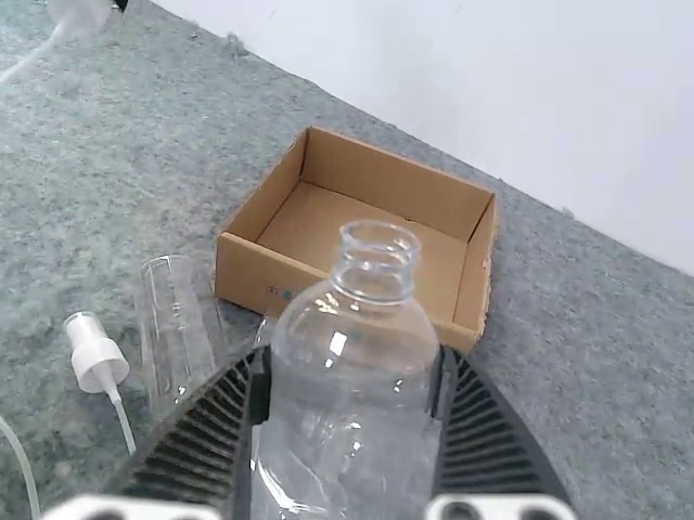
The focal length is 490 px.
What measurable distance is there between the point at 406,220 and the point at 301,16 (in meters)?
0.294

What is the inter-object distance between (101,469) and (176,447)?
0.171 meters

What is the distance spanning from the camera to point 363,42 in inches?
20.67

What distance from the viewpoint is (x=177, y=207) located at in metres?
0.365

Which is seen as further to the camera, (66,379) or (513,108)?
(513,108)

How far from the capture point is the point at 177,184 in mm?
381

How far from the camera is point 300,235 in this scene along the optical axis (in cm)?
37.6

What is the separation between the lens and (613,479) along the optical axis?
0.960 feet

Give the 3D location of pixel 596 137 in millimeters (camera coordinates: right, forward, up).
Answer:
(217, 445, 113)

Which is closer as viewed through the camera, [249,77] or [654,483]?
[654,483]

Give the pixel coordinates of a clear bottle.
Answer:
[349,356]

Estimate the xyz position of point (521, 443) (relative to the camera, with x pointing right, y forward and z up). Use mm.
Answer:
(30, 90, -33)

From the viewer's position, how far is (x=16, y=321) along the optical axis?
0.908 ft

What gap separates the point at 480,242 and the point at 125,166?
28.1 cm

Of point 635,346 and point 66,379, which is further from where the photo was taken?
point 635,346

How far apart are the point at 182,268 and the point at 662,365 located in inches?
13.88

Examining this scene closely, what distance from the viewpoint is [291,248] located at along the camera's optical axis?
0.364m

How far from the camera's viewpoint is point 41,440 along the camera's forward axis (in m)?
0.227
